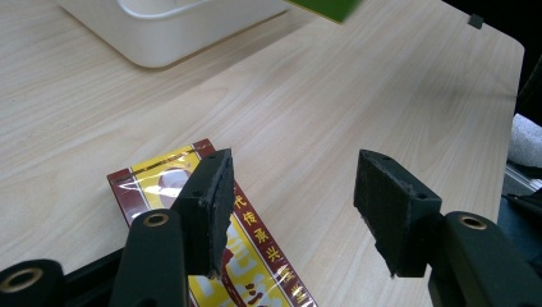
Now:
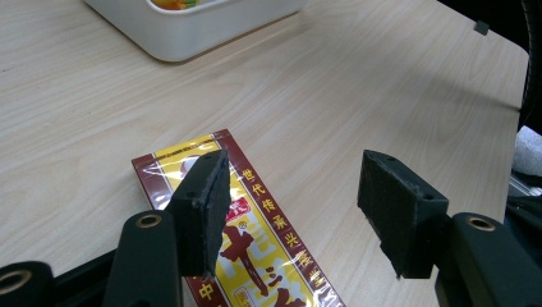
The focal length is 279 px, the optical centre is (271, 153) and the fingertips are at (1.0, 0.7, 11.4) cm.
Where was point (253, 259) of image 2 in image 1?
[233, 276]
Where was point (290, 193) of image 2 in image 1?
[275, 203]
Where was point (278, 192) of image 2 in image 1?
[261, 203]
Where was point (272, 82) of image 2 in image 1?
[259, 86]
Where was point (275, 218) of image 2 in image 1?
[256, 231]
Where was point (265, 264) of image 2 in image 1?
[245, 281]
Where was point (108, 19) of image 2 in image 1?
[87, 26]
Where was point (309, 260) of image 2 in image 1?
[292, 274]
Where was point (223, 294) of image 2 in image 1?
out of view
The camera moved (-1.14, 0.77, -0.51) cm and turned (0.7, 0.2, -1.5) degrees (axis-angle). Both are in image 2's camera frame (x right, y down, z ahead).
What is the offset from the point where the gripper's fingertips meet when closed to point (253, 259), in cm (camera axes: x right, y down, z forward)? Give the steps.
Same point in image 1: (233, 276)
Lens distortion: small
With the camera's turn undone = (233, 276) rotated by (-0.7, -0.2, 1.5) degrees = (229, 279)
Parallax in x = 229 - 253 = -24 px
Pixels from centre = 229 - 271 = -42 px
Depth = (focal length * move right - pixels from centre * move ahead) / parallax = (279 * (-1.14) - (-42) * (-0.51)) / (-24) = (-318.06 - 21.42) / (-24) = -339.48 / (-24) = 14.1 cm
Right of the camera = (x - centre x) * depth / focal length = (253 - 271) * 14.1 / 279 = -0.9 cm
Down from the camera = (y - centre y) * depth / focal length = (259 - 153) * 14.1 / 279 = 5.4 cm
From the fingertips = (right, down, depth) - fingertips = (-0.9, 5.4, 14.1) - (1.0, 0.7, 11.4) = (-1.9, 4.7, 2.7) cm
Between the fingers? no
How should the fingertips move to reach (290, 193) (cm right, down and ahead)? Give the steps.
Same point in image 1: (275, 203)
Lens distortion: small
With the camera's turn undone = (275, 203) rotated by (-0.7, -0.2, 1.5) degrees = (273, 207)
Parallax in x = 273 - 290 = -17 px
Pixels from centre = 273 - 271 = 2 px
Depth = (focal length * move right - pixels from centre * move ahead) / parallax = (279 * (-1.14) - 2 * (-0.51)) / (-17) = (-318.06 - (-1.02)) / (-17) = -317.04 / (-17) = 18.6 cm
Right of the camera = (x - centre x) * depth / focal length = (290 - 271) * 18.6 / 279 = 1.3 cm
Down from the camera = (y - centre y) * depth / focal length = (193 - 153) * 18.6 / 279 = 2.7 cm
From the fingertips = (right, down, depth) - fingertips = (1.3, 2.7, 18.6) - (1.0, 0.7, 11.4) = (0.3, 2.0, 7.2) cm
Between the fingers? no
